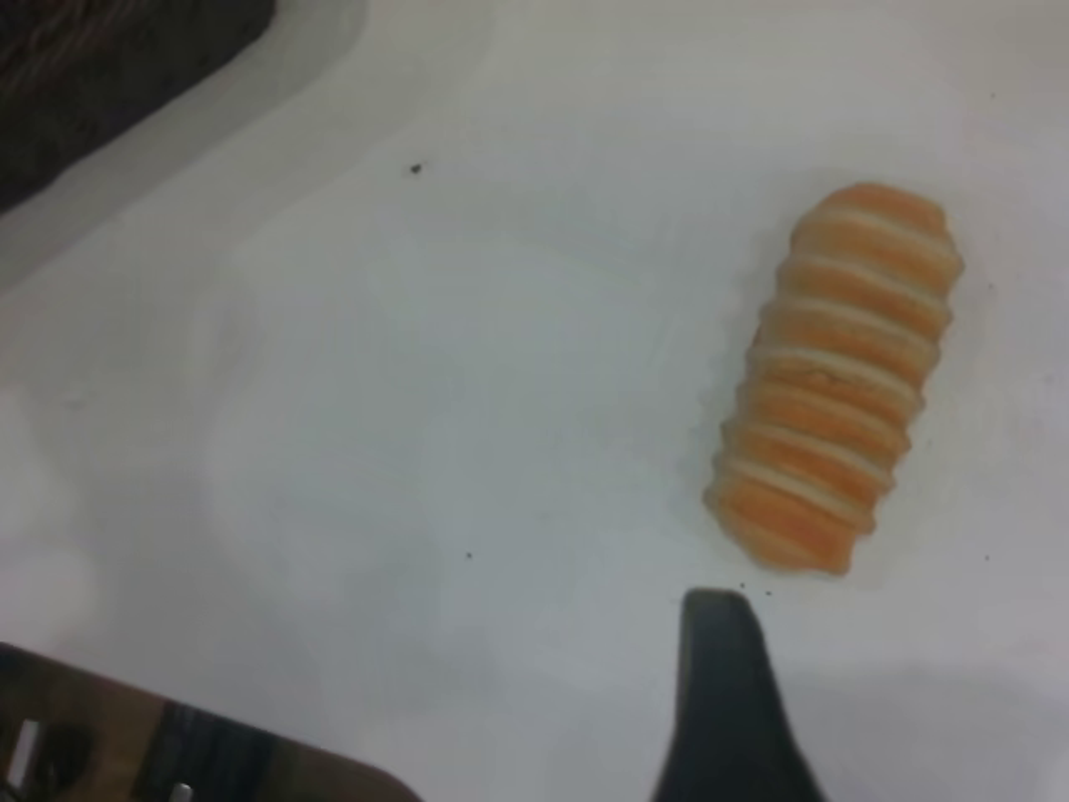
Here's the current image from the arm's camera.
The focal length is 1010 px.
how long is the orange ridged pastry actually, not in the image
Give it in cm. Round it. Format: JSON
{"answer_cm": 15}
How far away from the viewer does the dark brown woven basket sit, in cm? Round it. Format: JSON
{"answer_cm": 45}
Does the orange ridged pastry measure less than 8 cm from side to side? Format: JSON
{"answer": true}
